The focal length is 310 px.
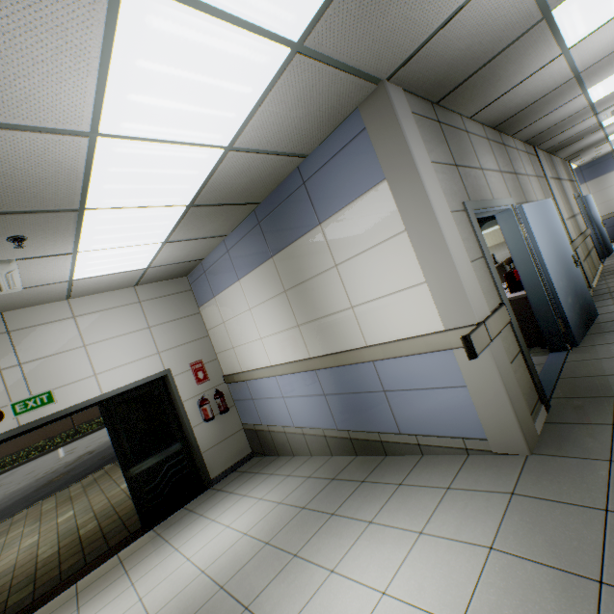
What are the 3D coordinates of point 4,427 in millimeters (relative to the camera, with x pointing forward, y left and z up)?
(4193, 4105, -1633)

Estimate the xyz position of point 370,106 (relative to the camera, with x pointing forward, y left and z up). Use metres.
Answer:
(2.68, -0.55, 1.75)

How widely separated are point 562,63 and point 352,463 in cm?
518

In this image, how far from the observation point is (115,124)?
1982 millimetres

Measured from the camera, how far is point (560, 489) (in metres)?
2.08

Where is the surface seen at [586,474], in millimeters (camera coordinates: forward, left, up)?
(2116, -1919, -1151)

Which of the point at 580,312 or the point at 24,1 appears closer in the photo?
the point at 24,1

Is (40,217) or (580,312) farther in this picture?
(580,312)

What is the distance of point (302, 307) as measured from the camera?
159 inches

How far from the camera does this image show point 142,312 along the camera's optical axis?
221 inches

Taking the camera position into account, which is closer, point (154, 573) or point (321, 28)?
point (321, 28)

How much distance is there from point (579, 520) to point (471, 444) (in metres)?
1.02

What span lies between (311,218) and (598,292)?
6.50 metres

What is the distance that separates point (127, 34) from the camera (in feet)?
4.89

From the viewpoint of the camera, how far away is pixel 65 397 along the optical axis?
4.66m

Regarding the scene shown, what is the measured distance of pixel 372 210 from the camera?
2962mm

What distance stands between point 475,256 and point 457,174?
915 mm

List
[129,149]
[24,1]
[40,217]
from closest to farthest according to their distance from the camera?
1. [24,1]
2. [129,149]
3. [40,217]

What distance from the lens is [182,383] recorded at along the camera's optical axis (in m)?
5.75

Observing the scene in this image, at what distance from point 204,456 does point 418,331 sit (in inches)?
186

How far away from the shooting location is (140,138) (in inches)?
86.3

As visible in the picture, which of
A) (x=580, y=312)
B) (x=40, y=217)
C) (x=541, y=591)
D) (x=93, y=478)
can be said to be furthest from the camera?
(x=93, y=478)

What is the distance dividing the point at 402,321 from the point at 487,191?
2.02 m
